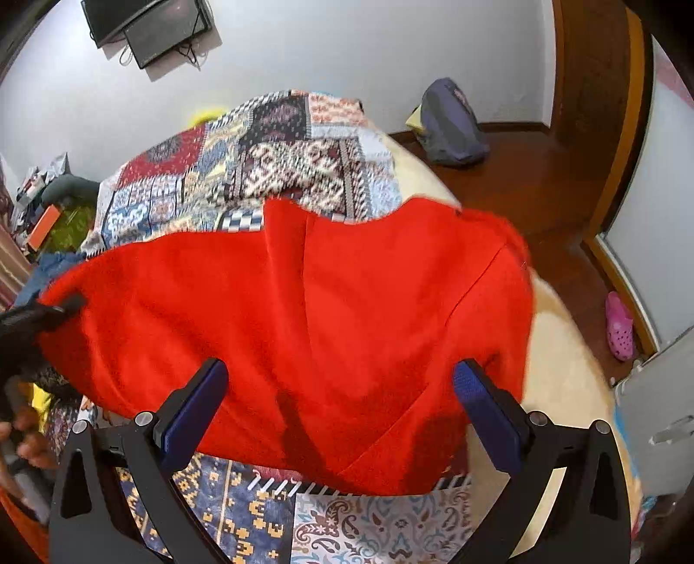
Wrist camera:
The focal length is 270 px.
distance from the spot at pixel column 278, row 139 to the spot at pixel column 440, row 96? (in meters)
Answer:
Just about 1.056 meters.
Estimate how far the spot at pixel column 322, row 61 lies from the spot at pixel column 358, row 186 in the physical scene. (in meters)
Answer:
Close to 1.077 meters.
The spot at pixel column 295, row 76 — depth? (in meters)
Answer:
It's roughly 0.984 meters from the lens.
